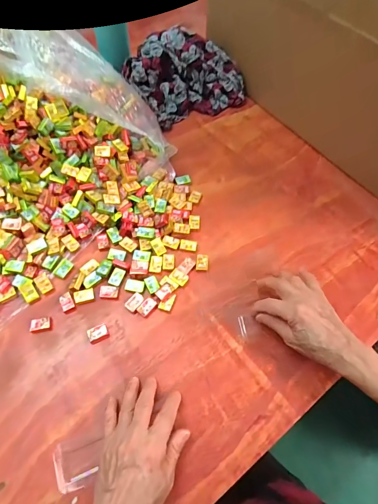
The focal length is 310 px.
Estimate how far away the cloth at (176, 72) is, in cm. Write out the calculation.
Endpoints: (154, 32), (215, 115)
Physical span ≈ 20.3 cm
Span in the image = sqrt((215 - 154)^2 + (115 - 32)^2) = 103 px
Depth = focal length * physical span / span in the image = 310 * 20.3 / 103 = 61.1 cm
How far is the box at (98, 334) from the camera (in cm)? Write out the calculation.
Endpoints: (88, 338), (108, 329)
Physical span ≈ 2.8 cm
Span in the image = sqrt((108 - 88)^2 + (338 - 329)^2) = 22 px
Depth = focal length * physical span / span in the image = 310 * 2.8 / 22 = 39.5 cm
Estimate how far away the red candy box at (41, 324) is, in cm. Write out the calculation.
Endpoints: (29, 327), (51, 322)
Physical span ≈ 2.9 cm
Span in the image = sqrt((51 - 29)^2 + (327 - 322)^2) = 23 px
Depth = focal length * physical span / span in the image = 310 * 2.9 / 23 = 39.1 cm
